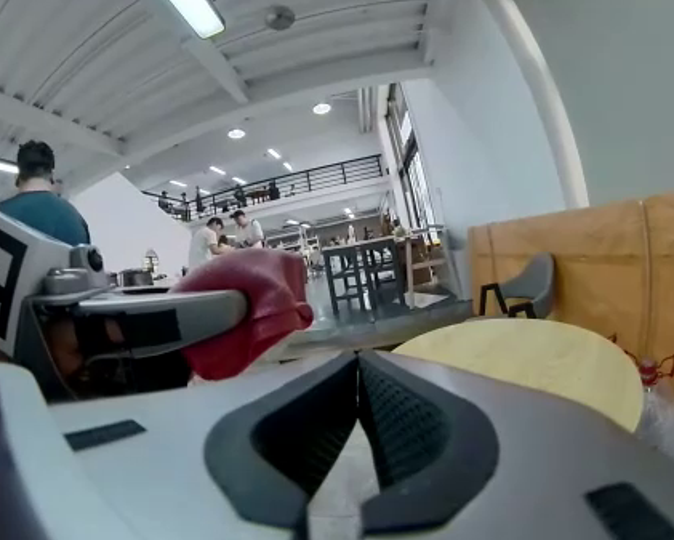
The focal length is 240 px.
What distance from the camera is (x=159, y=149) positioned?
2.412 metres

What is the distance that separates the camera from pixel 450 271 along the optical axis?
2.283 metres

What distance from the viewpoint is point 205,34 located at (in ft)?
3.339

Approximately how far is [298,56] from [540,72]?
6.686ft

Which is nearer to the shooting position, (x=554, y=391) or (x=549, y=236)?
(x=554, y=391)

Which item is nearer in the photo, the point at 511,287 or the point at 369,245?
the point at 511,287

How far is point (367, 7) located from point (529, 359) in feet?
7.993

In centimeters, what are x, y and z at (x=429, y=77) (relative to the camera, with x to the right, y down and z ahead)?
(98.4, -204.3, 196.5)

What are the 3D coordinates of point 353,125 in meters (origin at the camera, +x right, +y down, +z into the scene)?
(0.257, -2.546, 3.780)

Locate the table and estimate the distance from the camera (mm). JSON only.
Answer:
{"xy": [529, 361], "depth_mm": 449}

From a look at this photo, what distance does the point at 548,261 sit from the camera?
998mm

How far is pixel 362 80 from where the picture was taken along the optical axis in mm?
1923

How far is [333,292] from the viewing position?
112.27 inches

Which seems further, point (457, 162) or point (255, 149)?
point (255, 149)

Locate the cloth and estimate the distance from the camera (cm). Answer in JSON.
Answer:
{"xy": [272, 289], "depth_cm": 16.2}

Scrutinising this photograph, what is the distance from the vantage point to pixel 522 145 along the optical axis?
3.431 ft

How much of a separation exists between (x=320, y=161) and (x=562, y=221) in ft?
12.777

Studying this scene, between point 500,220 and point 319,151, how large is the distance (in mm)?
3379

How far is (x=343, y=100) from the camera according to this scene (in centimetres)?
358.6
